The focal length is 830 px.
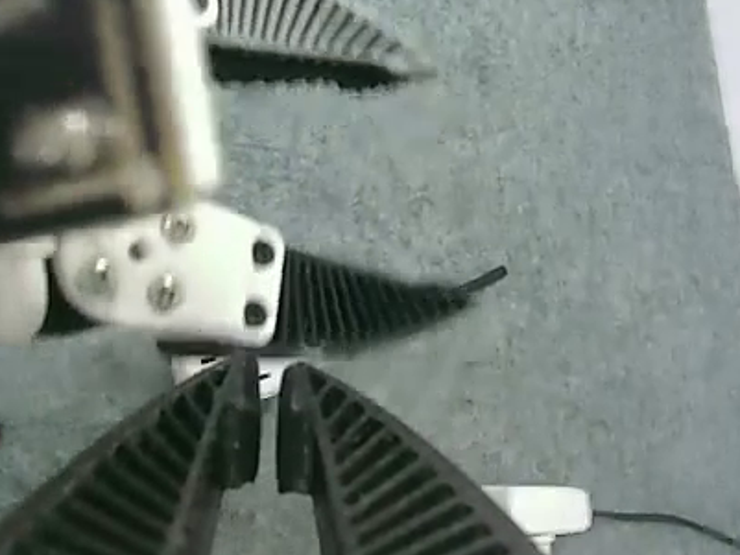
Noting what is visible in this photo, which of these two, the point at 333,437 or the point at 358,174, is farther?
the point at 358,174

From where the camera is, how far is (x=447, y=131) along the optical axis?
42.7 cm

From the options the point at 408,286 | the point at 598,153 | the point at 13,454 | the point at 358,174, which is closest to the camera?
the point at 408,286

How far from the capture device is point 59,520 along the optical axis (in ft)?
0.29

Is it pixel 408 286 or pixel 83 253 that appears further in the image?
pixel 408 286

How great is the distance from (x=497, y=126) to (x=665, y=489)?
8.33 inches

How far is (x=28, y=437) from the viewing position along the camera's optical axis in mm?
311

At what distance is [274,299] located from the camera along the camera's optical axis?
135 mm

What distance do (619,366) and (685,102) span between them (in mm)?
178

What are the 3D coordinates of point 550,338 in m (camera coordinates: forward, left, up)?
(0.434, -0.093, -0.031)

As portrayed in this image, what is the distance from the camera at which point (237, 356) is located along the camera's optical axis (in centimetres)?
13.2

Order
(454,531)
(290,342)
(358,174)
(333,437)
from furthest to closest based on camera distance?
(358,174)
(290,342)
(333,437)
(454,531)

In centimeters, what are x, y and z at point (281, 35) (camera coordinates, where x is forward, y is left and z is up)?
(15.3, 1.6, 4.5)

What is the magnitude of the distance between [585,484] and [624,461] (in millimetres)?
29

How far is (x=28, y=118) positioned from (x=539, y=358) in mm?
375

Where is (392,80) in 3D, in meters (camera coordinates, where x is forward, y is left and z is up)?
(0.182, -0.005, 0.044)

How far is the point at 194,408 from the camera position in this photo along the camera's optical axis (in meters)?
0.11

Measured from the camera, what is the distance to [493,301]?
0.42m

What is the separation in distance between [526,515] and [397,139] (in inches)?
7.31

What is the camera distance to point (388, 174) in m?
0.41

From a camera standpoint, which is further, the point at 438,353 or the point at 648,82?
the point at 648,82

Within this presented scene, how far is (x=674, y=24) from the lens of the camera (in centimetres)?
52.4

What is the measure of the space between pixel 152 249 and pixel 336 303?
0.04 meters
